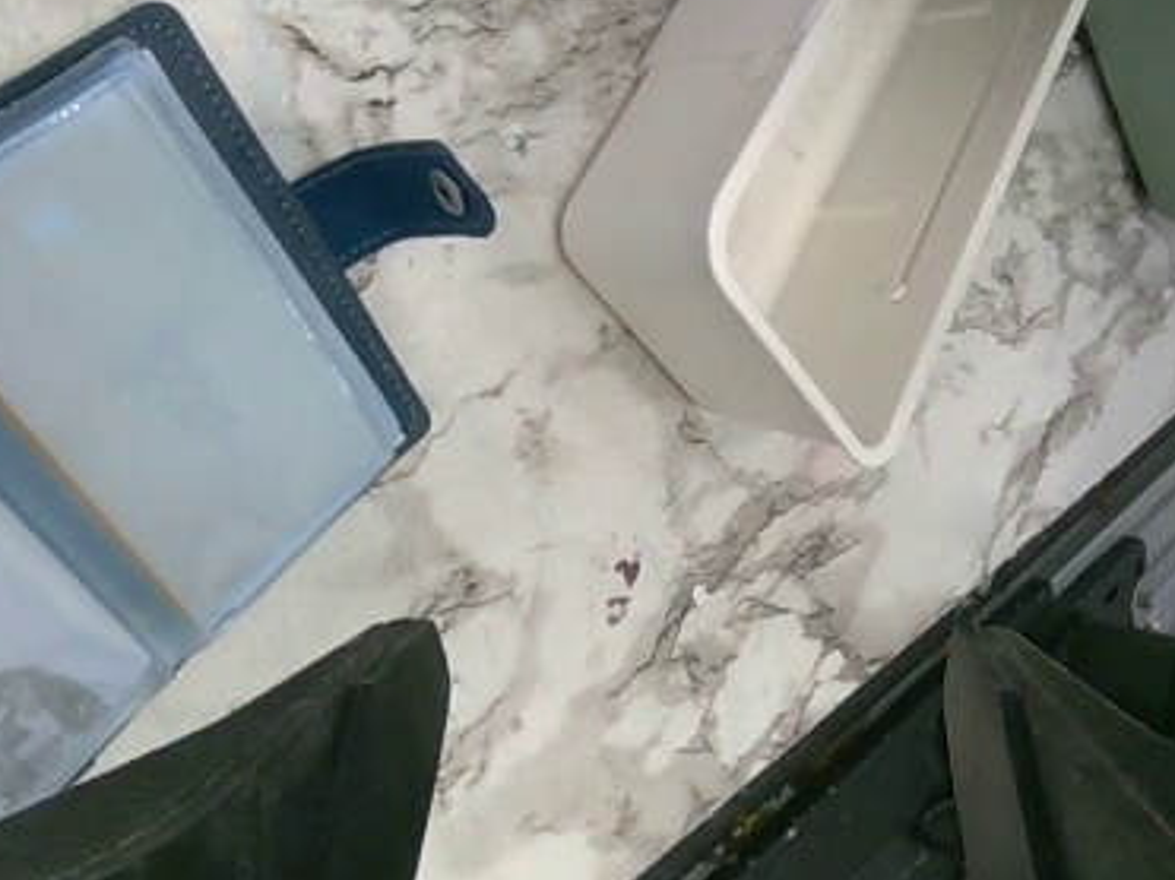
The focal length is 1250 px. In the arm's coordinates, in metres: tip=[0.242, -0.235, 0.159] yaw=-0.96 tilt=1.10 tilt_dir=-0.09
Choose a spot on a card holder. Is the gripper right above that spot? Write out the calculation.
Card holder: pixel (58, 371)
Spot straight below the gripper: (151, 539)
Gap right in the image ≈ -0.015 m
Gap up in the image ≈ 0.031 m
Image right, in the arm's axes = (cos(yaw), sin(yaw)) = (cos(-0.96), sin(-0.96)) = (0.574, -0.819)
Image up, in the arm's axes = (-sin(yaw), cos(yaw)) = (0.819, 0.574)
Move = gap right × image right + gap up × image up = -0.015 × (0.574, -0.819) + 0.031 × (0.819, 0.574) = (0.017, 0.030) m
Target = tip + move = (0.242, -0.235) + (0.017, 0.030) = (0.259, -0.205) m
Length of the move = √(0.017² + 0.030²) = 0.034 m
Lined up (within 0.02 m)? 0.034 ≥ 0.02, so no
